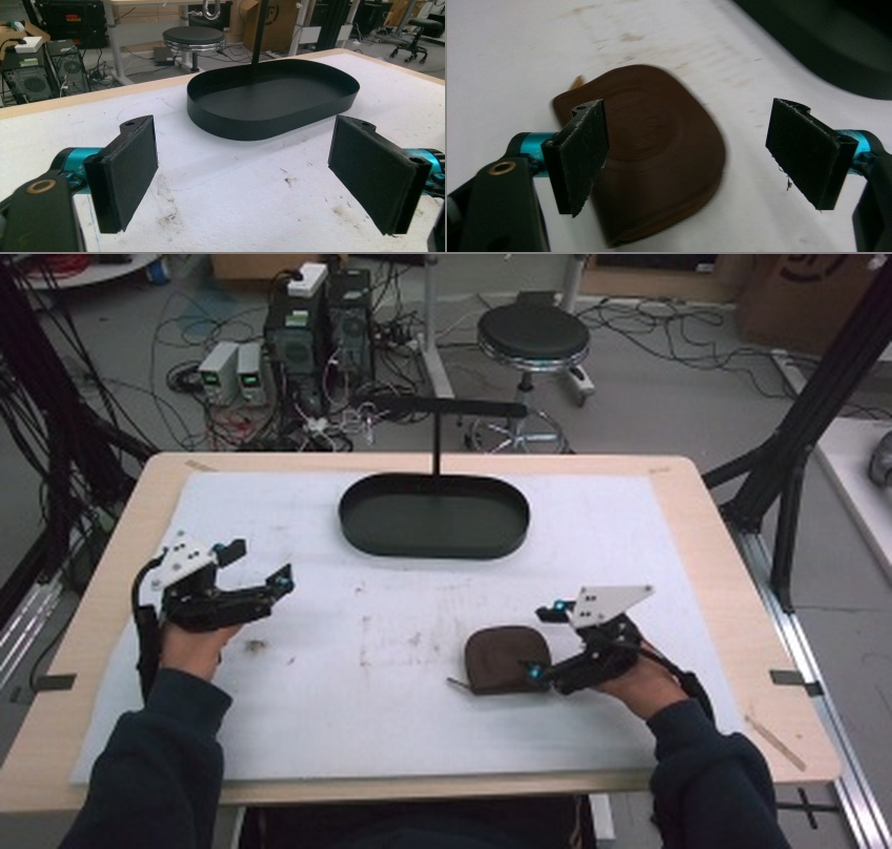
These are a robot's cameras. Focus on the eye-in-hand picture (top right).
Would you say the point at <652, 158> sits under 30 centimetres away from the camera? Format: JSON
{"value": true}
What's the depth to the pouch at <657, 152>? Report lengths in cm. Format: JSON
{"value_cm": 14.6}
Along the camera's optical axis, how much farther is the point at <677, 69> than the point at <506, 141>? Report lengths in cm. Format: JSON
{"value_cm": 5.1}
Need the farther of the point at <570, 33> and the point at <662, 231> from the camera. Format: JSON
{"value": "point at <570, 33>"}
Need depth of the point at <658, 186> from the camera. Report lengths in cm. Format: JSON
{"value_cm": 13.5}
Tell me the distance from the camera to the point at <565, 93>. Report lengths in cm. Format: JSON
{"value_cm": 17.6}
